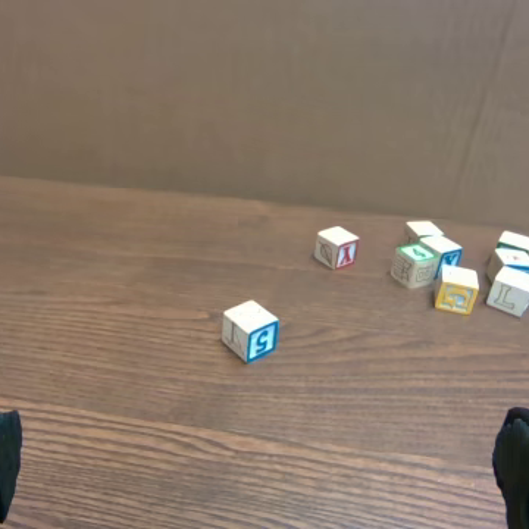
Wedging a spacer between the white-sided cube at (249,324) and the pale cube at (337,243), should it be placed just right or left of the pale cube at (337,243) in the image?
left
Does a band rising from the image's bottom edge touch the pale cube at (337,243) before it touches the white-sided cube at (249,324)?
no
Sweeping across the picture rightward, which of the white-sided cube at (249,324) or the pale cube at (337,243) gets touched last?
the pale cube
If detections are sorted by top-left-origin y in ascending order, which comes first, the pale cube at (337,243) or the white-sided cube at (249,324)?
the pale cube
